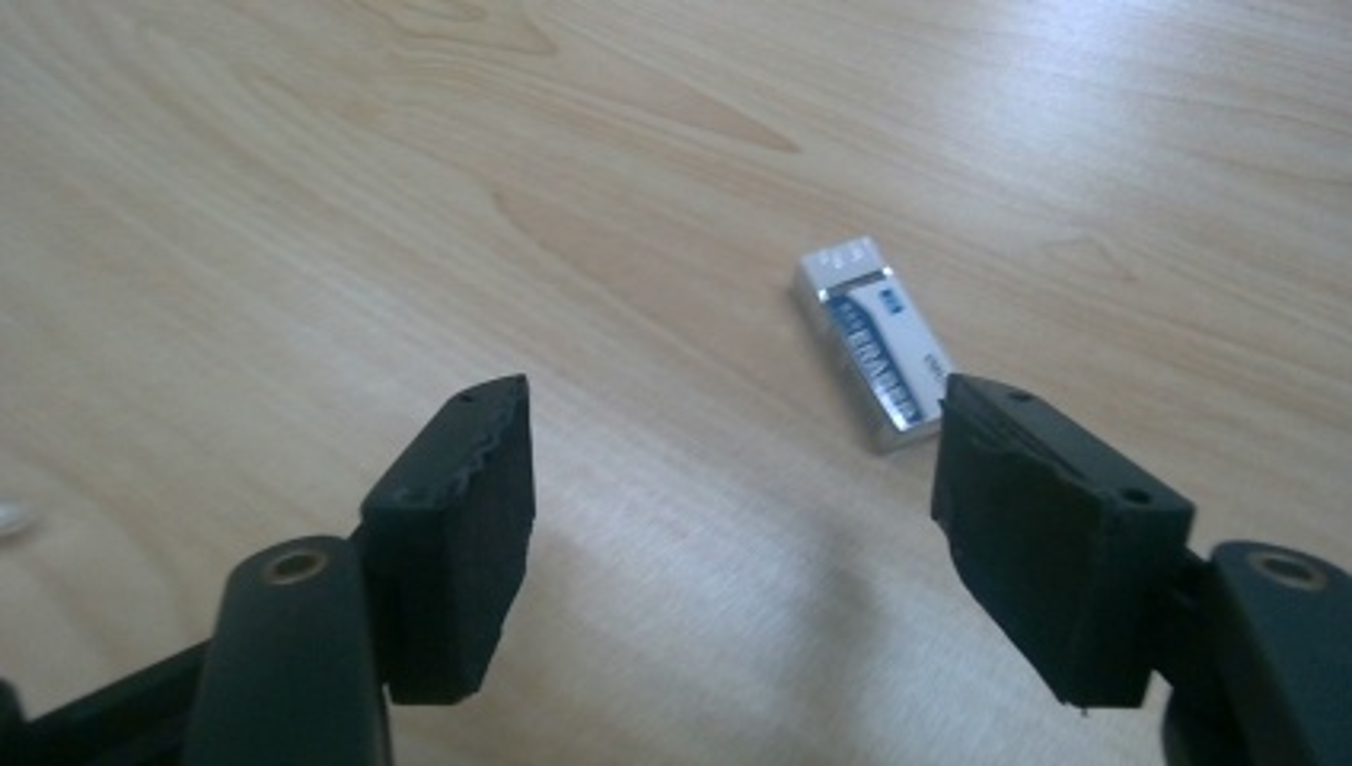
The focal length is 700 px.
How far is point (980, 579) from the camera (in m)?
0.088
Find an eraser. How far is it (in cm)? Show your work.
Position in the image: (862, 311)
Edge pixels: (830, 247), (928, 433)
Apparent size = sqrt((928 - 830)^2 + (433 - 247)^2) = 210 px
Physical size: about 4.4 cm
Depth = focal length * physical size / apparent size = 700 * 4.4 / 210 = 14.7 cm
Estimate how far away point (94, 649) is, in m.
0.117
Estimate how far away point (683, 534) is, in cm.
13.0
